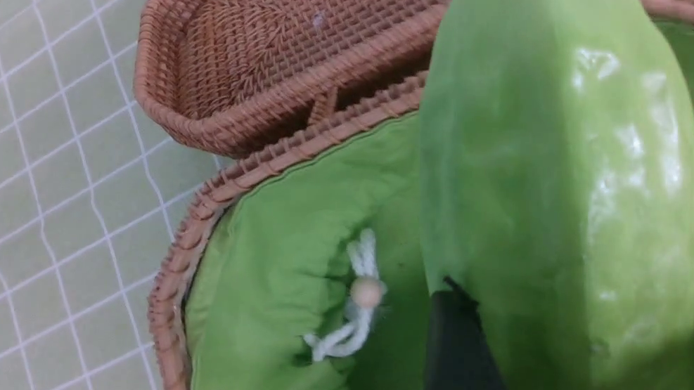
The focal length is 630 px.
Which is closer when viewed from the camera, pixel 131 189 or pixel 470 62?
pixel 470 62

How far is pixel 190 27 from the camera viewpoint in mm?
386

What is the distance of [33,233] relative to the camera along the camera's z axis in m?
0.436

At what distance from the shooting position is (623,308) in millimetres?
92

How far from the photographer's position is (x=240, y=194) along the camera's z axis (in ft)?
0.816

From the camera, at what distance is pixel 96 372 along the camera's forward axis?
39.7cm

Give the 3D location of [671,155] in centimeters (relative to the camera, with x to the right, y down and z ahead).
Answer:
(4.7, -0.6, 9.2)

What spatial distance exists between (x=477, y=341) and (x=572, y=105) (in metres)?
0.037

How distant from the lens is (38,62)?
1.504 feet

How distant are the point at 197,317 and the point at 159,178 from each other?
0.180m

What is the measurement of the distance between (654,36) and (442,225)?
0.148ft

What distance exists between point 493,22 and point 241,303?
184 millimetres

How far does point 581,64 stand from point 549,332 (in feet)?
0.131

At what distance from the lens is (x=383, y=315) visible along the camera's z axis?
0.299 meters

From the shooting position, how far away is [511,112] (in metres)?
0.096

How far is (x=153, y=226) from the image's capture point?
0.398 meters

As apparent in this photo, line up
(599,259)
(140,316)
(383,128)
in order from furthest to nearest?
1. (140,316)
2. (383,128)
3. (599,259)

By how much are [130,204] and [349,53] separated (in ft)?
0.698

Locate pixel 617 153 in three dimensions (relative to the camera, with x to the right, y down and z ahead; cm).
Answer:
(3.8, -0.6, 8.9)

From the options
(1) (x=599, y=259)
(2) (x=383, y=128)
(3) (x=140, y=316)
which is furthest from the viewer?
(3) (x=140, y=316)

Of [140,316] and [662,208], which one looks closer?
[662,208]

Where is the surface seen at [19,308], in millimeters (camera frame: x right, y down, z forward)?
(-220, 76, 430)

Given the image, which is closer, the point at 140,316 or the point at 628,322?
the point at 628,322
